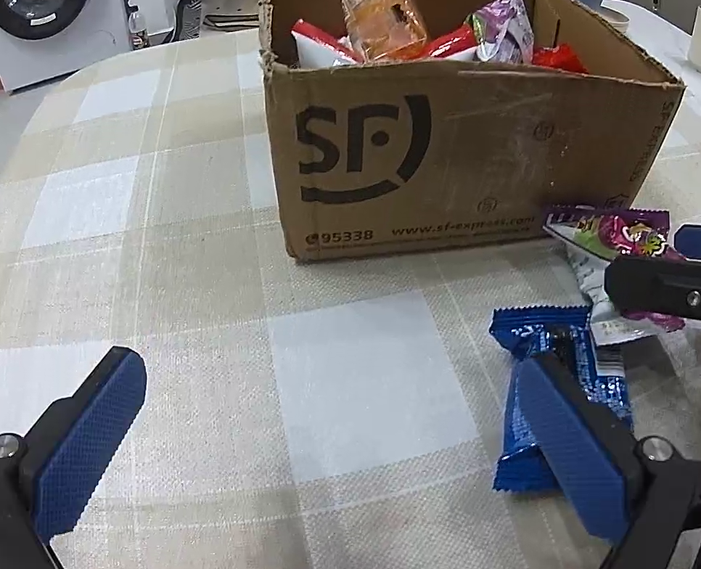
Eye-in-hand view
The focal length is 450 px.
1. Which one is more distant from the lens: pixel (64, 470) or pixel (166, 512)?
pixel (166, 512)
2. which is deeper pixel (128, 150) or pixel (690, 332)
pixel (128, 150)
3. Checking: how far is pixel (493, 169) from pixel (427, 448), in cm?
13.8
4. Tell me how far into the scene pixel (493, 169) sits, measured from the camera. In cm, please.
21.2
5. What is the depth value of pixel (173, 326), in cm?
24.0
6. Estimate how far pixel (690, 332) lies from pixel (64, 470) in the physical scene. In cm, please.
30.4
